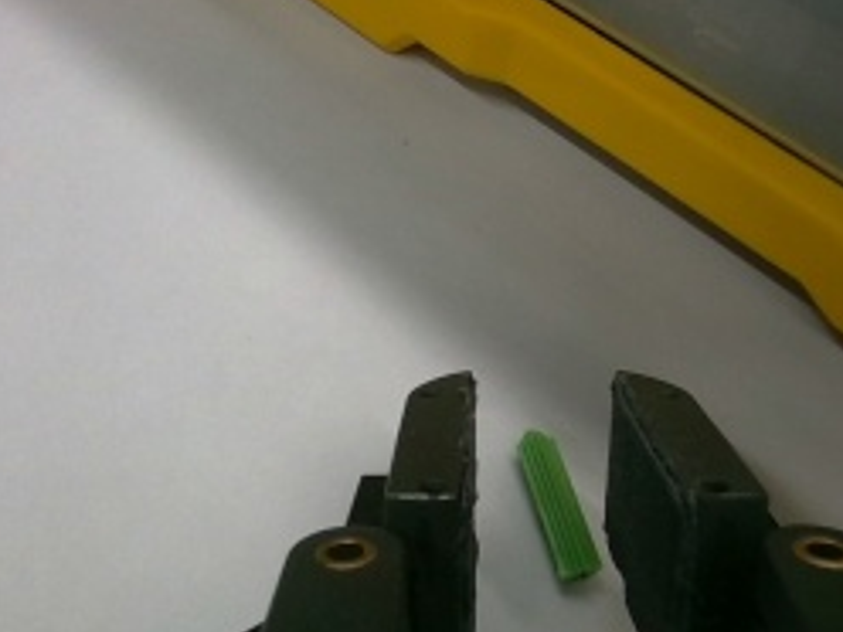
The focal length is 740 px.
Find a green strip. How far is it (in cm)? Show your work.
Position in the image: (545, 470)
Opposite edges: (535, 434), (581, 576)
Size in the image = √((581 - 535)² + (576 - 434)²) = 149 px
Physical size ≈ 2.4 cm
Distance from the camera = focal length × physical size / size in the image = 740 × 2.4 / 149 = 11.9 cm
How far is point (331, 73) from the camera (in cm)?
17.1
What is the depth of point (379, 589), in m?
0.062
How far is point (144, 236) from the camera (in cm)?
13.9
